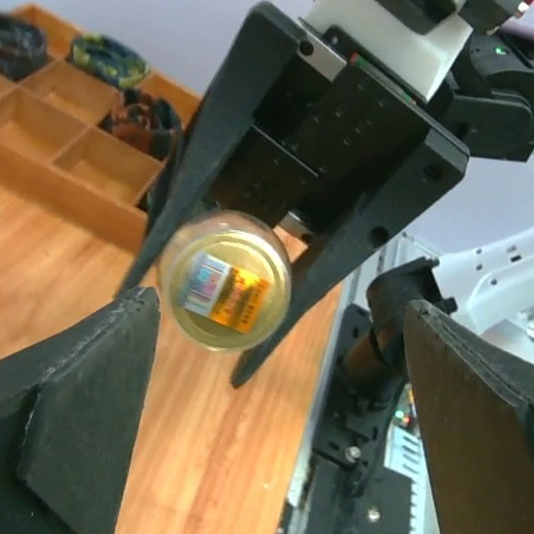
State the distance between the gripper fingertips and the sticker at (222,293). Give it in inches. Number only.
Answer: 1.0
